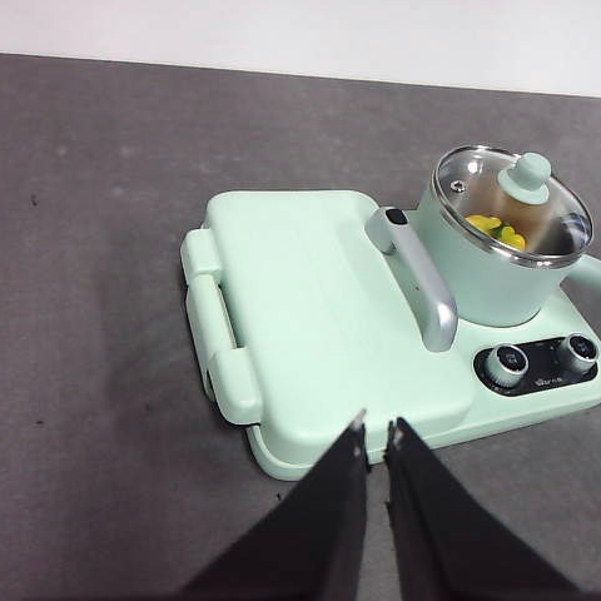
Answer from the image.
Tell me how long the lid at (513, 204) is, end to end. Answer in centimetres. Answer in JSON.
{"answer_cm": 15.2}
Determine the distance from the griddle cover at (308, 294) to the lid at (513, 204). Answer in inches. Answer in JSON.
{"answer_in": 7.8}
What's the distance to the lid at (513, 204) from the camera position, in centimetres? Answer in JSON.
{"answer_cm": 49.7}
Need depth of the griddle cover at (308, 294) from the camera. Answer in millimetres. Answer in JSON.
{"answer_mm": 444}
